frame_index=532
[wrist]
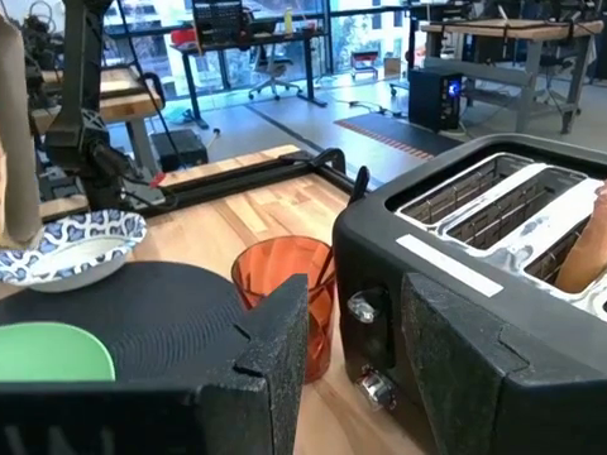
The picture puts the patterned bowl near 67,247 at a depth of 23.8 inches.
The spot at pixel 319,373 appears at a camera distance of 14.9 inches.
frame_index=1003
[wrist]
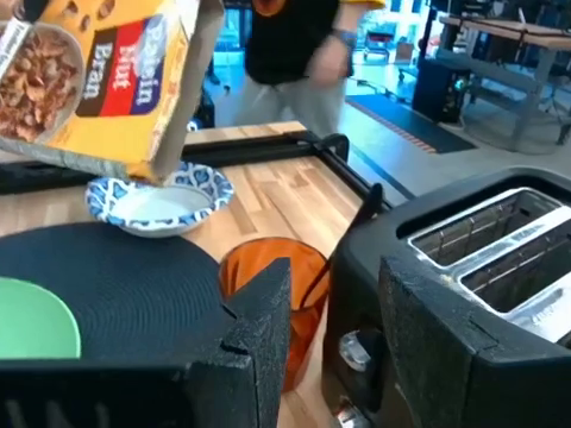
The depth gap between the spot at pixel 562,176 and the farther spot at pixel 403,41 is 183.5 inches.
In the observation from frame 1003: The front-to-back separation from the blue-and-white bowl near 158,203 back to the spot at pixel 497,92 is 112.7 inches.
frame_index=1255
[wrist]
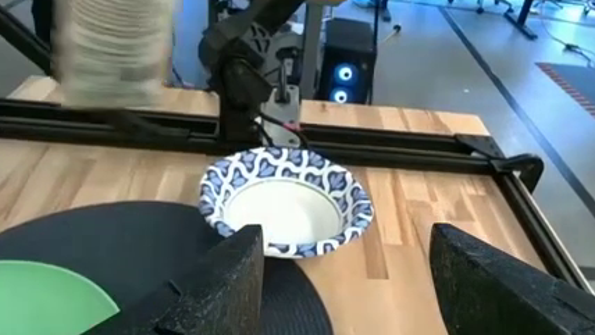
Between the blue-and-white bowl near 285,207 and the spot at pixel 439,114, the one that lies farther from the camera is the spot at pixel 439,114.
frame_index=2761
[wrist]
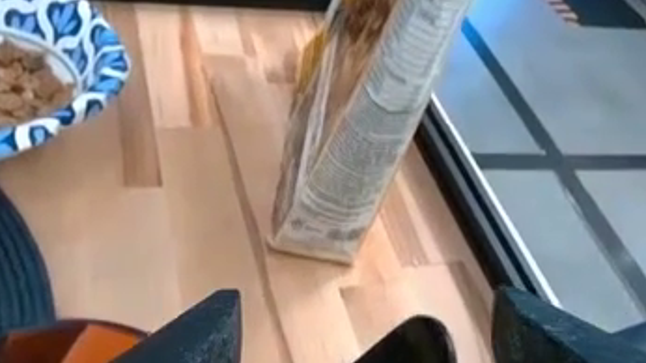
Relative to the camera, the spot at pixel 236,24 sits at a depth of 20.1 inches.
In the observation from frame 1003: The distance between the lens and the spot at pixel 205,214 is 19.2 inches.
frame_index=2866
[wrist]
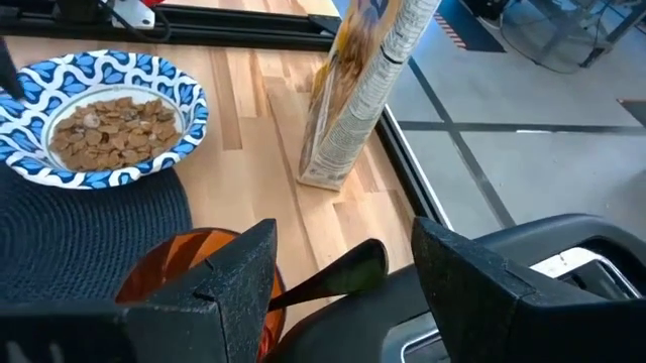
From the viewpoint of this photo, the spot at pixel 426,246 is 3.7 inches away.
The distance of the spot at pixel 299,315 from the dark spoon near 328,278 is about 6.1 inches.
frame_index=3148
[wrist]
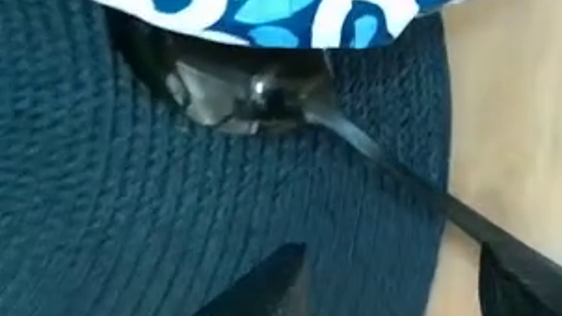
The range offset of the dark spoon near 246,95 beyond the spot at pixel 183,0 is 1.7 inches.
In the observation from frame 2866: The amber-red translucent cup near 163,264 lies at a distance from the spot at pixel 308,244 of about 6.6 inches.
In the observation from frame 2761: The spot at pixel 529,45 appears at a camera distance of 96.2 inches.
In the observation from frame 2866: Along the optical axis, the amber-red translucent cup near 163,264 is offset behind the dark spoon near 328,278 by 1.2 inches.
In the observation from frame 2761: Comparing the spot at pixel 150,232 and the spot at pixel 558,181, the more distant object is the spot at pixel 558,181.
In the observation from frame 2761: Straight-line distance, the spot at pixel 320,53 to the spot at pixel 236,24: 4.3 inches.
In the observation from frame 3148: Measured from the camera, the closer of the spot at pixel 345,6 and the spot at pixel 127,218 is the spot at pixel 345,6.
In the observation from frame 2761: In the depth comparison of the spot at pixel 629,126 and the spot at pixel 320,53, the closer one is the spot at pixel 320,53.
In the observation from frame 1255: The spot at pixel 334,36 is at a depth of 84.0 inches.
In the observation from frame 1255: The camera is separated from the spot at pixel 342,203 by 20.7 inches.
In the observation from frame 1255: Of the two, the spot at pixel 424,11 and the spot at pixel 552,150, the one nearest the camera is the spot at pixel 552,150.
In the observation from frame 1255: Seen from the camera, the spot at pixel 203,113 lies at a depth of 28.1 inches.
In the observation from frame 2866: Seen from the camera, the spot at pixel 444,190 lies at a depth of 63.5 inches.
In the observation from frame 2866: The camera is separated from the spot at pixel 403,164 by 16.3 inches.
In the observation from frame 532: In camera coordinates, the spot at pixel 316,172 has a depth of 31.5 inches.
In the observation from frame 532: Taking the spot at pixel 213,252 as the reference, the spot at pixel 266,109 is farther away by 163.2 inches.
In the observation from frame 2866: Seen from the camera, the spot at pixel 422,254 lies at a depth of 3.8 inches.
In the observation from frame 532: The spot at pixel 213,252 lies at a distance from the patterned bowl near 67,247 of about 8.3 inches.
